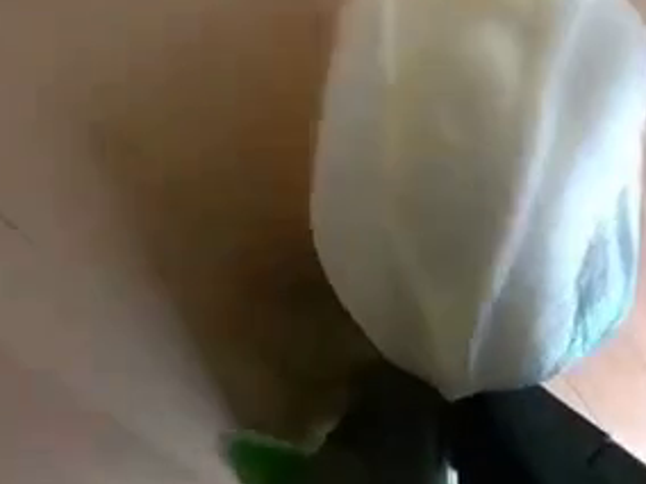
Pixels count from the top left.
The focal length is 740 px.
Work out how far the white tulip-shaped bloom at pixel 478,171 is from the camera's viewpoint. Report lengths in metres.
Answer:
0.083 meters.
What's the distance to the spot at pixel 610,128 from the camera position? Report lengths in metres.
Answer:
0.086 meters.
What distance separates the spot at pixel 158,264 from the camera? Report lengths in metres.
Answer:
0.081 meters.
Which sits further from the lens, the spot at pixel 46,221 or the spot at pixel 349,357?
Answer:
The spot at pixel 349,357.
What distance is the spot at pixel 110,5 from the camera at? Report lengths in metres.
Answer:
0.070 meters.
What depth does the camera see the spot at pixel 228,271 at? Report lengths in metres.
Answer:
0.085 meters.
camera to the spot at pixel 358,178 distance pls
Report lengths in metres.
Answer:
0.085 meters.
